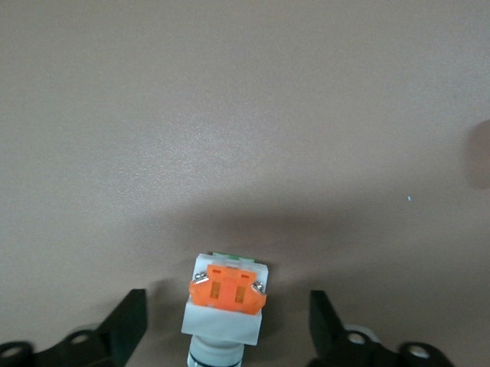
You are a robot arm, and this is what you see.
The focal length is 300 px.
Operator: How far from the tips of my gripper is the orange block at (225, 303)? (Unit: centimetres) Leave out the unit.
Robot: 2.2
